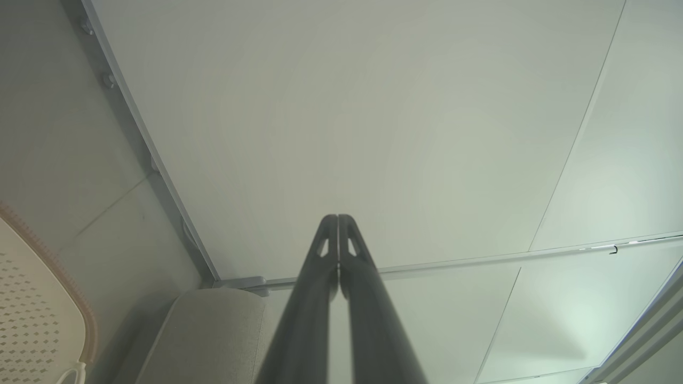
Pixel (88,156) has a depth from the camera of 55.6 cm.
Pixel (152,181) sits 76.5 cm from the camera.
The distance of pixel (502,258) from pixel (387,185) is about 55.7 cm.
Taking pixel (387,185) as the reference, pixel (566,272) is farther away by 22.5 cm.
